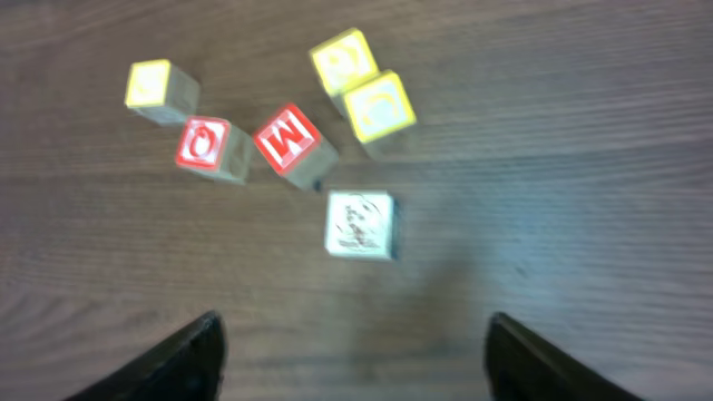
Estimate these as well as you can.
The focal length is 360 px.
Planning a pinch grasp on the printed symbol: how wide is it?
2.1 cm
